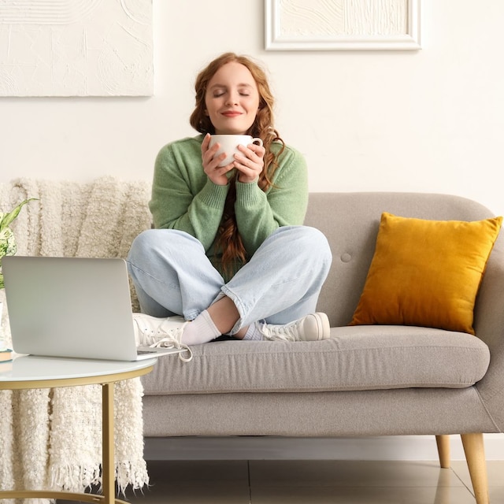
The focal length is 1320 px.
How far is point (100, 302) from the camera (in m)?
2.797
